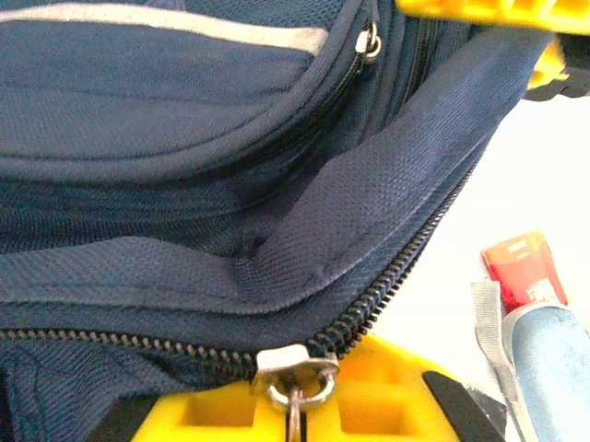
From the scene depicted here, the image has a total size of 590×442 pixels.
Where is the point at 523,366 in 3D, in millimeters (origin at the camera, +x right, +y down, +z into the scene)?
(164, 106, 255)

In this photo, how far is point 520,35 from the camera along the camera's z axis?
0.360 feet

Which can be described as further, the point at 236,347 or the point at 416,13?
the point at 416,13

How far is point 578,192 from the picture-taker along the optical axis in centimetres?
38.8

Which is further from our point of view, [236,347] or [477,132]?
[477,132]

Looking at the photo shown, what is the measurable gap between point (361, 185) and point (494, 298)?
24.7cm

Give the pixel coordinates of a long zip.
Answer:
(415, 249)

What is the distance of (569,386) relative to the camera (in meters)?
0.253

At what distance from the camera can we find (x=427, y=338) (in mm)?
269

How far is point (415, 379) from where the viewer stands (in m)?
0.062

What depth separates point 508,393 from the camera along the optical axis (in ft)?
0.865

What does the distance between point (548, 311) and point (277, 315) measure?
0.291 meters

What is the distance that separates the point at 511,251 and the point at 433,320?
0.107 metres

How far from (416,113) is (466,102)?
0.64 inches

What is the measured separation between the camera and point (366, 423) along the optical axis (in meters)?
0.062

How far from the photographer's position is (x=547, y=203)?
0.364 meters

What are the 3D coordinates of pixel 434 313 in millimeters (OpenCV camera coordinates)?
(109, 73, 279)

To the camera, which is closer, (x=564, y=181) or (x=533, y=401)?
(x=533, y=401)
